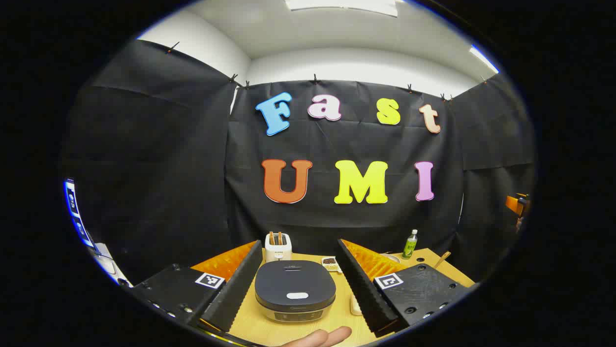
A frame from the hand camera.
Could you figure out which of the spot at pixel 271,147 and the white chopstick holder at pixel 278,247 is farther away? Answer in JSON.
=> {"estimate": "spot at pixel 271,147"}
